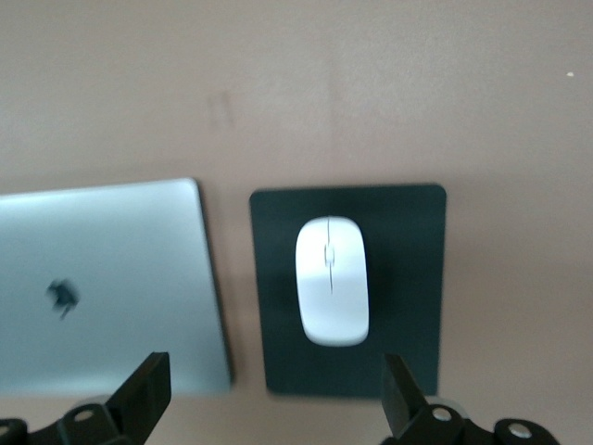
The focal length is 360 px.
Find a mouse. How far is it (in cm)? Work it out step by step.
Location: (332, 289)
Opposite edges: (296, 284), (365, 279)
Size in the image = sqrt((365 - 296)^2 + (284 - 279)^2) = 69 px
True size: about 5.6 cm
Distance from the camera = focal length * true size / size in the image = 360 * 5.6 / 69 = 29.2 cm
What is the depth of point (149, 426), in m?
0.13
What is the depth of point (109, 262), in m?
0.33
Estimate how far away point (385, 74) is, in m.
0.27
